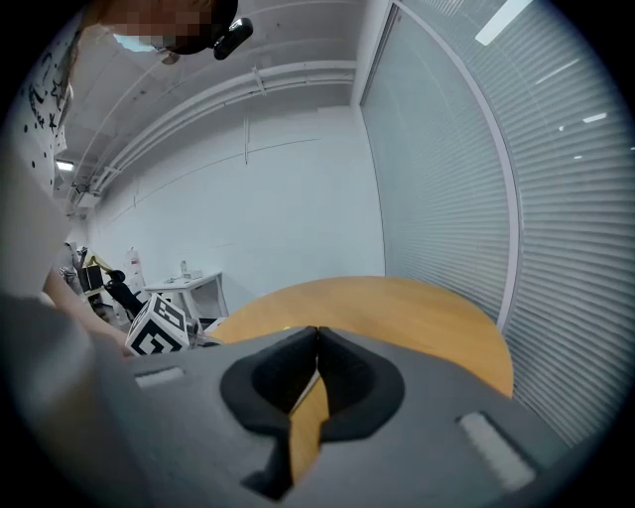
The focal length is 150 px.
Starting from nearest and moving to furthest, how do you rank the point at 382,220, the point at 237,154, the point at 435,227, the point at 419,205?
the point at 435,227
the point at 419,205
the point at 382,220
the point at 237,154

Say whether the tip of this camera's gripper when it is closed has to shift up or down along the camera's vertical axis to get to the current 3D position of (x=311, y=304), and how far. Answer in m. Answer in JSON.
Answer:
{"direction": "down", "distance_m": 0.173}

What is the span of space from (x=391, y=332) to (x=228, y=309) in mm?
2053

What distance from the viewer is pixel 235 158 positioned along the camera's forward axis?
155.9cm

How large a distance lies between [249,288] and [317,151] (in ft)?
6.05

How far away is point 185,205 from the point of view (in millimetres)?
1626

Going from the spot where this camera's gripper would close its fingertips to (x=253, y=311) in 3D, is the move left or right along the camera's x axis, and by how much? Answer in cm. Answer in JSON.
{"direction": "left", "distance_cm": 29.2}

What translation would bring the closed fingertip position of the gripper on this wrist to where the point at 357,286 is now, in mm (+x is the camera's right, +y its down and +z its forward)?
(218, 126, 687)

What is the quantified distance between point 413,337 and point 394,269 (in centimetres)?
94.6

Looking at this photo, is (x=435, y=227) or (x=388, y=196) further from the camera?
(x=388, y=196)

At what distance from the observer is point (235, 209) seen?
5.353 ft

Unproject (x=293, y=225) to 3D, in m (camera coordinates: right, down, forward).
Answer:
(-0.291, -0.313, 1.650)

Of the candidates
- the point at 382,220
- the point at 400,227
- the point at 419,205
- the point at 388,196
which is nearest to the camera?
the point at 419,205

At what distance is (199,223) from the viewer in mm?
1652

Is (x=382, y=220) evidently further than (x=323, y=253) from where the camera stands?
No

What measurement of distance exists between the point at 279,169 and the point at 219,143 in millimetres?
1019

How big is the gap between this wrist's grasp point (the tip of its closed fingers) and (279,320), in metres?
0.49

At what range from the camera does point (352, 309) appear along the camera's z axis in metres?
0.56

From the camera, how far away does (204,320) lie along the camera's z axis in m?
1.79

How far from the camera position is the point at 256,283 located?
5.662 feet

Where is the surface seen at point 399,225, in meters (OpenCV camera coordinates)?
(0.607, -0.211, 1.043)

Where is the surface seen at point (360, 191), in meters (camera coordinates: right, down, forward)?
(0.474, -0.702, 1.600)

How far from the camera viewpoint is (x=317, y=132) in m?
1.52

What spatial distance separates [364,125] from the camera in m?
1.24

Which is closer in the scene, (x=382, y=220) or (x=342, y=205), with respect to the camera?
(x=382, y=220)

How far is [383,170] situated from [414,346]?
1.30 m

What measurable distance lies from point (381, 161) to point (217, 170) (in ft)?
6.33
